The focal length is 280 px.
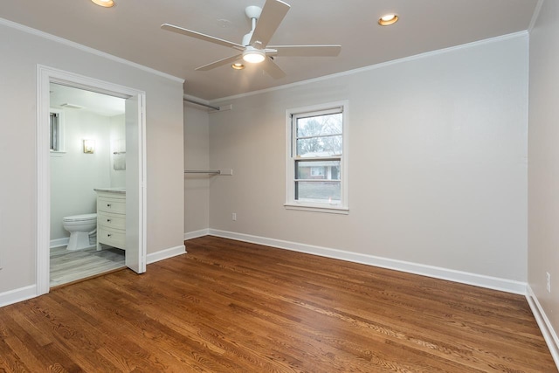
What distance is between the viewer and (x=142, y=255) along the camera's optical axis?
333 cm

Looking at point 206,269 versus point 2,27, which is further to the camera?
point 206,269

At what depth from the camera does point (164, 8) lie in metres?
2.33

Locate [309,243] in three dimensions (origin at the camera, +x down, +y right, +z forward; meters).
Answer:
(0.84, 0.45, 4.19)

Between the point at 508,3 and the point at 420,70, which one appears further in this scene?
the point at 420,70

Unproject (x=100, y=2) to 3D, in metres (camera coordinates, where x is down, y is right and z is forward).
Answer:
(-1.44, -1.40, 2.22)

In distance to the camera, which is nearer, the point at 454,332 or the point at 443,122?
the point at 454,332

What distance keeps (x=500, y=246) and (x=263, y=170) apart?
3.18 metres

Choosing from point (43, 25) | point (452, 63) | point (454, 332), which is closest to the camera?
point (454, 332)

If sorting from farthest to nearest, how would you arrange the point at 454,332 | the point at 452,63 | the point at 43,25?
the point at 452,63 → the point at 43,25 → the point at 454,332

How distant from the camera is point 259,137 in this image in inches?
183

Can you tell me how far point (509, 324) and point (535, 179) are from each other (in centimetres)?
122

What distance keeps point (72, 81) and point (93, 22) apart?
2.42 ft

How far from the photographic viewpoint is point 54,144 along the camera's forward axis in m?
4.57

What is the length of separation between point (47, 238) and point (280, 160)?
9.71 feet

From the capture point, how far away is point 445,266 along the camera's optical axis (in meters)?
3.16

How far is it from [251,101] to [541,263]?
408 centimetres

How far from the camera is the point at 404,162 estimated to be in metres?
3.37

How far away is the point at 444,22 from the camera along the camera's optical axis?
2.53 metres

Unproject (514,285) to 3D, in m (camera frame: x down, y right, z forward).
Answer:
(0.98, 2.33, 2.81)

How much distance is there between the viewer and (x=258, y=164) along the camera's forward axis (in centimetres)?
468

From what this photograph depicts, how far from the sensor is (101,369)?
1.72 m

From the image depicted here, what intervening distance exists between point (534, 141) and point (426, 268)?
1.65 metres
